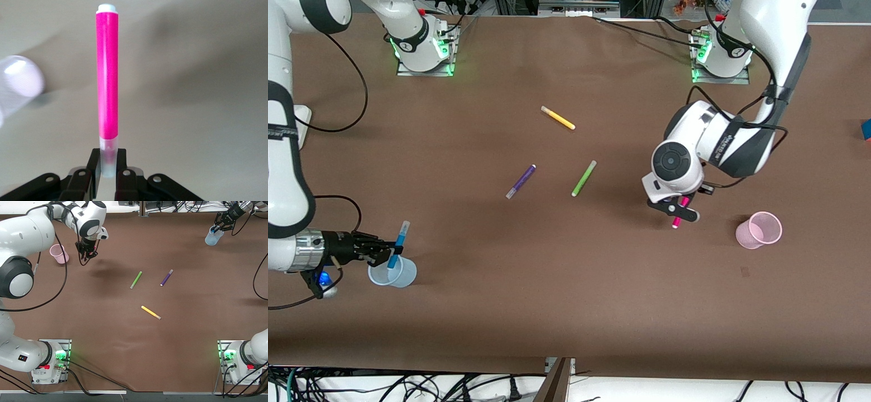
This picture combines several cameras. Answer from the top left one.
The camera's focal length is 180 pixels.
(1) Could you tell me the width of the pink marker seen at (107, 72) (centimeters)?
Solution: 1.4 centimeters
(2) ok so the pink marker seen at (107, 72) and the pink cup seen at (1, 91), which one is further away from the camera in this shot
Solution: the pink cup
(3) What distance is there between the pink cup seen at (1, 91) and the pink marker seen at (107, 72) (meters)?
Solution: 0.200 meters
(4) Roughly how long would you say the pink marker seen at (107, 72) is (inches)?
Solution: 5.0 inches
